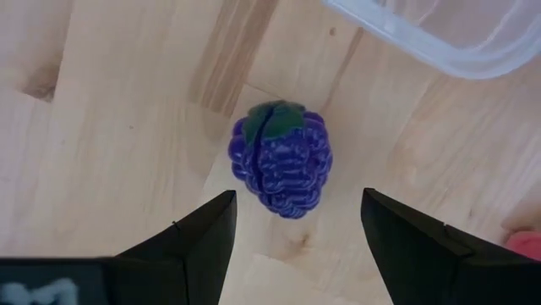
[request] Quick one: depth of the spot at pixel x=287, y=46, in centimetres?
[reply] 15 centimetres
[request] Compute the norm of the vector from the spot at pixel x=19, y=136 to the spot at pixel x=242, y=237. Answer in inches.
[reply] 6 inches
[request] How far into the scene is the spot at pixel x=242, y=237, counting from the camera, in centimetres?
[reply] 18 centimetres
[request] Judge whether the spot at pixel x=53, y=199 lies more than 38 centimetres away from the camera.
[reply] no
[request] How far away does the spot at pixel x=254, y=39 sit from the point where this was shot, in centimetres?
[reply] 14 centimetres
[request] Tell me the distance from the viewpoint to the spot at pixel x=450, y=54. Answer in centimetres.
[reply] 15 centimetres
